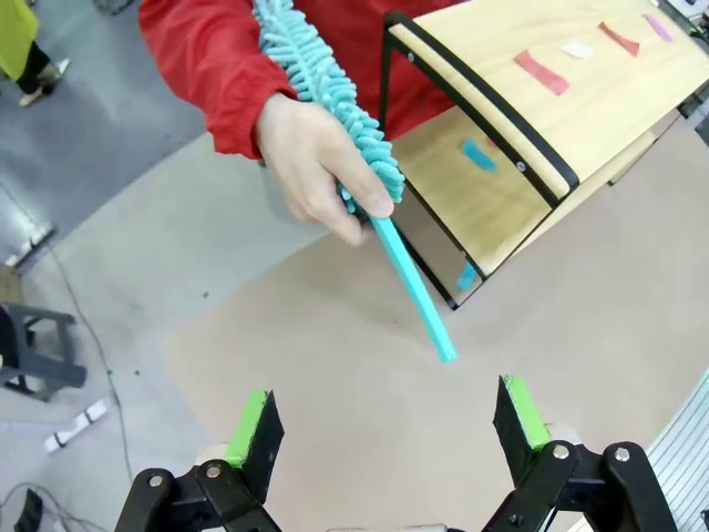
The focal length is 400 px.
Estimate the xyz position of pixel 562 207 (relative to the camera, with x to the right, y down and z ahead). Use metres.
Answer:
(0.242, -0.091, 0.443)

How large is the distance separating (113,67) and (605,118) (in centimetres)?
263.3

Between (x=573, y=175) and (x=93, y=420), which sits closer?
(x=573, y=175)

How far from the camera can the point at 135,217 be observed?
161.1 centimetres

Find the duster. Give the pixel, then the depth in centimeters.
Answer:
(322, 78), 29.7 centimeters

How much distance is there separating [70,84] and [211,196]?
1528mm

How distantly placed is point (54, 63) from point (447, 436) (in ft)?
10.587

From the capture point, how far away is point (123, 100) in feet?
5.850

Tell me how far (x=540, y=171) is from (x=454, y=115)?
0.896ft

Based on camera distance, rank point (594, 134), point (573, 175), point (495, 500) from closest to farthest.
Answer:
1. point (573, 175)
2. point (594, 134)
3. point (495, 500)

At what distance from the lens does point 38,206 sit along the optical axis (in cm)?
162.0

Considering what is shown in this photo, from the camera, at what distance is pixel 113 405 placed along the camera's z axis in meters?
1.372

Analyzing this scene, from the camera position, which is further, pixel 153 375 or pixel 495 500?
pixel 153 375

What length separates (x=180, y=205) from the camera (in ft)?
5.325

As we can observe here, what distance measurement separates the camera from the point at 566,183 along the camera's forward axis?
9.16 inches

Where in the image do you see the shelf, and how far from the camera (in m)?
(598,100), 0.275 m

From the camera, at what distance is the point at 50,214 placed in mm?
1607

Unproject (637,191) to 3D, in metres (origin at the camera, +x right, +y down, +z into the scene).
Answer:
(0.534, -0.178, 0.642)

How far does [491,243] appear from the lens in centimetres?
43.1
